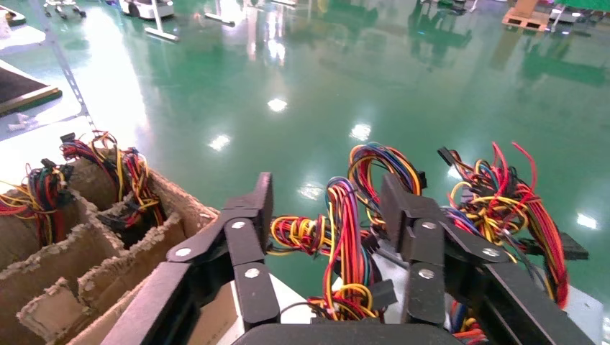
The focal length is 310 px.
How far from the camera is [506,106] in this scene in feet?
8.83

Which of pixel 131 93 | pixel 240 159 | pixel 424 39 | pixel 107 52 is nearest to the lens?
pixel 240 159

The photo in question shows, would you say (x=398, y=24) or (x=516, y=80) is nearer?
(x=516, y=80)

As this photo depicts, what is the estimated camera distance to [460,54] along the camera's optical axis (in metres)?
3.60

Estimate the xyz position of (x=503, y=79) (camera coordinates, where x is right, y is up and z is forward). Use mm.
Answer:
(1970, 973, 3135)

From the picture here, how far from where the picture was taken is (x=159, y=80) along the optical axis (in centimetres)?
272.4

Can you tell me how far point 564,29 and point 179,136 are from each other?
5.69 m

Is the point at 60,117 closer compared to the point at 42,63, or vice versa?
the point at 60,117

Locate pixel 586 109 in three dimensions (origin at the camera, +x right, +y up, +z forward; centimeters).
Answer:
(243.8, 58.0, 271.7)

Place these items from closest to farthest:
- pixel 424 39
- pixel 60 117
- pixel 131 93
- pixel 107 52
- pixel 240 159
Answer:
pixel 60 117 → pixel 240 159 → pixel 131 93 → pixel 107 52 → pixel 424 39

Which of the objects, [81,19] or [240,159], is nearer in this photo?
[240,159]

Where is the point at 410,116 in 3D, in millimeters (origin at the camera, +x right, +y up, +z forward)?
(815, 475, 2486)

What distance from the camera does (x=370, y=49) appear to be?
11.795ft

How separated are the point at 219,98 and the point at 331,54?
147.0 cm

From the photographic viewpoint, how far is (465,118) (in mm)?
2489

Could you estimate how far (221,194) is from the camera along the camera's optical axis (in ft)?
5.67

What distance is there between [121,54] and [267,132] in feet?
6.63

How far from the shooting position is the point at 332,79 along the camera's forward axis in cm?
292.3

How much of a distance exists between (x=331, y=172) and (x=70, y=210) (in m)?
1.55

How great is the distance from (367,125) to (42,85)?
1.96m

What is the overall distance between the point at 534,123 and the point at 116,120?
3.20m

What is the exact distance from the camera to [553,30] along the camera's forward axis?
4.57m

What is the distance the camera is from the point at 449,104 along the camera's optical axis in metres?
2.66
